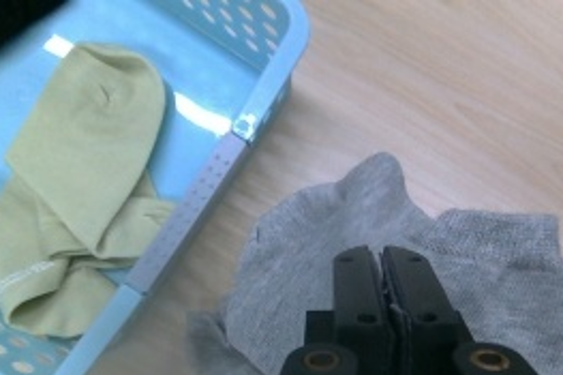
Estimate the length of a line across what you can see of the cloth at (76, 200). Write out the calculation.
Physical size ≈ 15.6 cm
Edge pixels: (7, 319), (154, 70)
Size in pixels = sqrt((154 - 7)^2 + (319 - 70)^2) = 289 px
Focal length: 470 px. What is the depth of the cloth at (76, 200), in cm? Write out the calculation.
Distance = focal length * physical size / size in pixels = 470 * 15.6 / 289 = 25.4 cm
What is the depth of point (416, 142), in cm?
28.9
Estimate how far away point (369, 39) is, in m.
0.290
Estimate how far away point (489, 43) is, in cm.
29.2
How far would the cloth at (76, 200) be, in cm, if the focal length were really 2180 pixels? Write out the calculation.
Distance = focal length * physical size / size in pixels = 2180 * 15.6 / 289 = 117.7 cm
